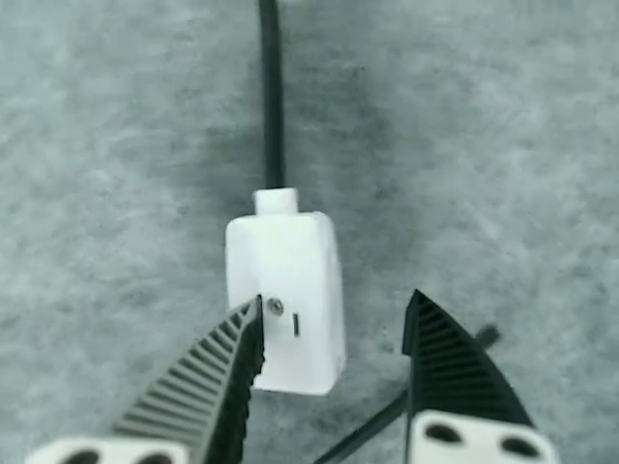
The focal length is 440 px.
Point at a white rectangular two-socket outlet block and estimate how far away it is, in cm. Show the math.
Pixel: (282, 258)
Endpoints: (278, 190), (291, 391)
Apparent span = √((291 - 278)² + (391 - 190)²) = 201 px
Real span ≈ 5.6 cm
Distance from the camera = focal length × real span / apparent span = 440 × 5.6 / 201 = 12.3 cm
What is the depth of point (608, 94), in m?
0.14
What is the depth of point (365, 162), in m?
0.14
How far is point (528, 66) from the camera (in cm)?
13.5
